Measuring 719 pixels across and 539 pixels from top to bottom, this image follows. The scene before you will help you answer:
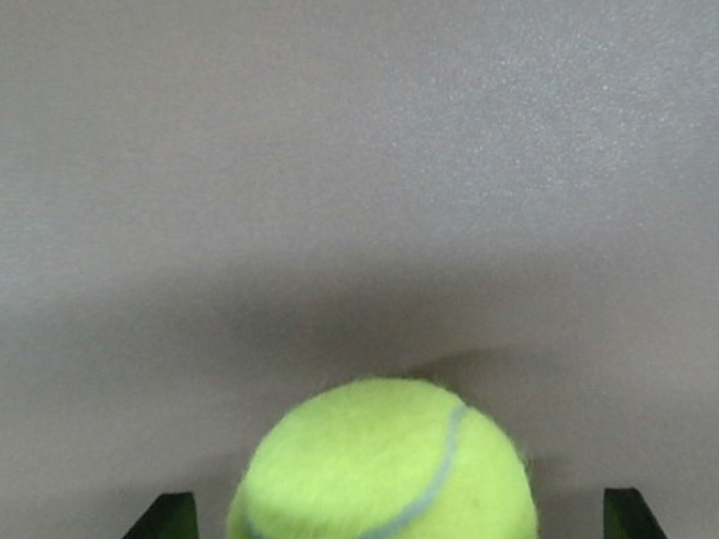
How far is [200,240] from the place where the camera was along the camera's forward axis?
188 mm

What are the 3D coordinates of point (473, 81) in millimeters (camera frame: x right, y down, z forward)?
(29, -48, 174)

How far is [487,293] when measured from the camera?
17.8 centimetres

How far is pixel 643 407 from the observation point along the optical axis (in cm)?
17.5

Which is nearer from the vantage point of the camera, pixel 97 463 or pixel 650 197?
pixel 650 197

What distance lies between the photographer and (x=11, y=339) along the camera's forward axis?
0.650ft

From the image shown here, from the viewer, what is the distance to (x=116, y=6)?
186 mm

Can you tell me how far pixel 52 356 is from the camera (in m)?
0.197

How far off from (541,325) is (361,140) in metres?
0.067

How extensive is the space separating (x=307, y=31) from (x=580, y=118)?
0.242ft

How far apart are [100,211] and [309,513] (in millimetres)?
102

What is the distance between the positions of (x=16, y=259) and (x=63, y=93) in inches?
1.81

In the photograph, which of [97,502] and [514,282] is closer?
[514,282]

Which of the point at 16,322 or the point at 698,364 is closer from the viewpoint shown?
the point at 698,364

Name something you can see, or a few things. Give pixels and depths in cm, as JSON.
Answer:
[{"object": "tennis ball", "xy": [384, 534], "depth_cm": 13.0}]

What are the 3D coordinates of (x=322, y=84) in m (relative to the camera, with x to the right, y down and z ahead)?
(-0.009, -0.048, 0.180)

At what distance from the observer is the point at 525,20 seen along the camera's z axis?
171 mm

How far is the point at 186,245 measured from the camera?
0.189 metres
